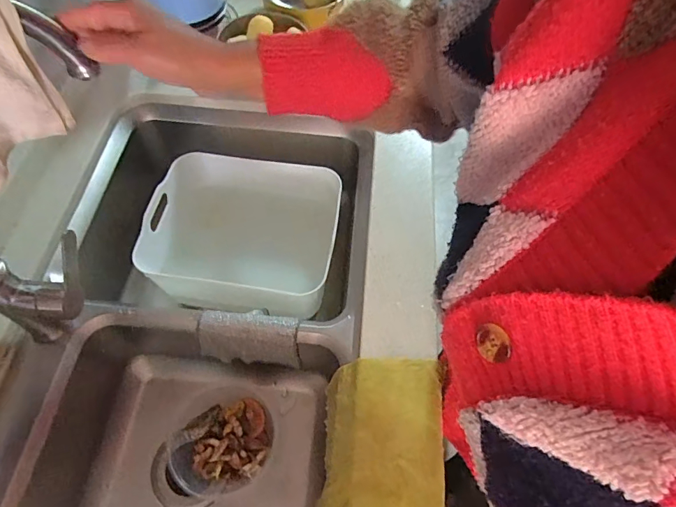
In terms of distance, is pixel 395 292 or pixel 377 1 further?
pixel 395 292

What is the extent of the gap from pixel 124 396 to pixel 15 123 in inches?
17.55

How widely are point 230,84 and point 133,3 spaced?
89 millimetres

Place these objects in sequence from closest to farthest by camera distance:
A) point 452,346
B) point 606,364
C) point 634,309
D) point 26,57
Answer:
point 634,309
point 606,364
point 452,346
point 26,57

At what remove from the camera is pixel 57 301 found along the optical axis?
0.47 metres

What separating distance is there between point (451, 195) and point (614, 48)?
425mm

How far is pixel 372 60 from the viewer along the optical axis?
0.38 metres

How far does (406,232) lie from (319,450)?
0.34 meters

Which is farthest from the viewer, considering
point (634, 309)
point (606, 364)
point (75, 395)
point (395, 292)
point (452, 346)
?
point (75, 395)

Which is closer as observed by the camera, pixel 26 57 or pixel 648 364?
pixel 648 364

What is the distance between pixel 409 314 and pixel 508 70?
36.2cm

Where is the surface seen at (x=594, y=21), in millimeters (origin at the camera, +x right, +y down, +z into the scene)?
(130, -118, 217)

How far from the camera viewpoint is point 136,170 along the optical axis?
0.78 m

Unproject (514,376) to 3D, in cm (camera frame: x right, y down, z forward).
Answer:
(10.2, 7.2, 25.0)

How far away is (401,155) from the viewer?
656mm

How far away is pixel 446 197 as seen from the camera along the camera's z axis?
25.32 inches

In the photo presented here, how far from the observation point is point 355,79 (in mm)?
392

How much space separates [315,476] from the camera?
60.2 centimetres

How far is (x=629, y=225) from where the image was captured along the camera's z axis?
0.659ft

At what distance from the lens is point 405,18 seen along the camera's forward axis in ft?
1.21

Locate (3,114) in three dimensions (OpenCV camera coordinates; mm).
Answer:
(-289, -120, 371)

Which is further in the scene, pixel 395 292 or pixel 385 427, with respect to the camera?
pixel 395 292

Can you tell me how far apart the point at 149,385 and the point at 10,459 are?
187 millimetres
